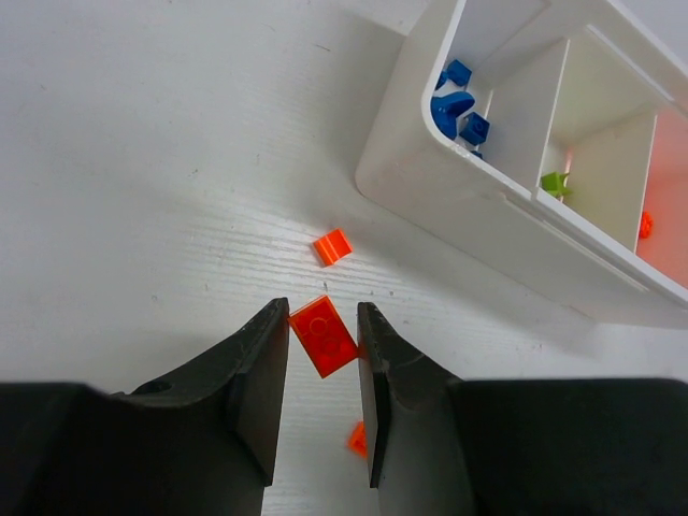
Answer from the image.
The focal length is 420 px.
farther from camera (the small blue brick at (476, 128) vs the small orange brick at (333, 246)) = small blue brick
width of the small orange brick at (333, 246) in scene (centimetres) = 1.8
